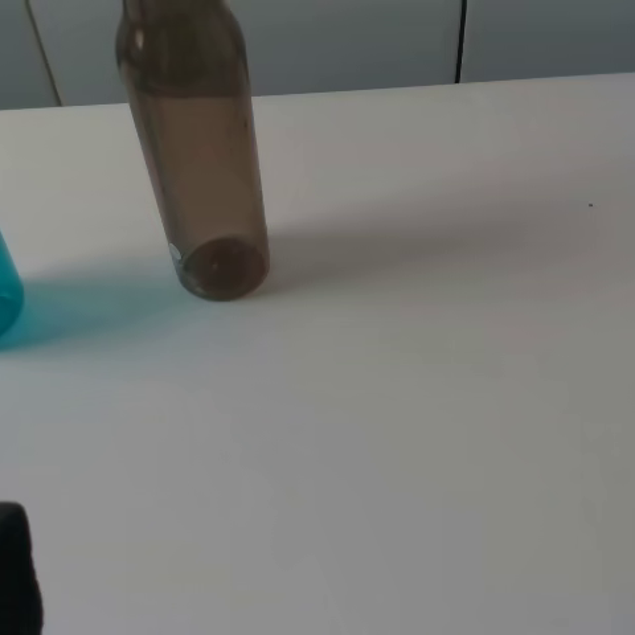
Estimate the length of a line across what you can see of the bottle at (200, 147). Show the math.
Actual span ~ 5.9 cm
Opposite edges: (143, 154), (255, 141)
Apparent span = sqrt((255 - 143)**2 + (154 - 141)**2) = 113 px
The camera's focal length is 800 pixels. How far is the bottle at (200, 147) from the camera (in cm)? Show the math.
Depth = focal length * actual span / apparent span = 800 * 5.9 / 113 = 41.8 cm
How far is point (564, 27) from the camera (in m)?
0.737
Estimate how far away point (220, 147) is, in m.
0.415
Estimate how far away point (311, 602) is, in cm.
37.1
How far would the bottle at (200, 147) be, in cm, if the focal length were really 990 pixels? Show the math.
Depth = focal length * actual span / apparent span = 990 * 5.9 / 113 = 51.7 cm
